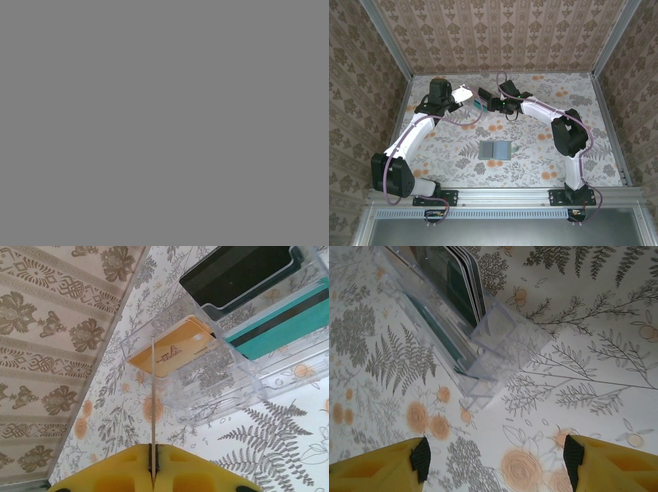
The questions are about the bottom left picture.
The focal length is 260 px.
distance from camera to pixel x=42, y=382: 0.466 m
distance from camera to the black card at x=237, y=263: 0.216 m
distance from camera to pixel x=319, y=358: 0.263 m
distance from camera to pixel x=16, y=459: 0.504 m
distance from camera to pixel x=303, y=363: 0.271 m
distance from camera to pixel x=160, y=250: 0.425 m
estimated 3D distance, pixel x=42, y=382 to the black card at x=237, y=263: 0.391 m
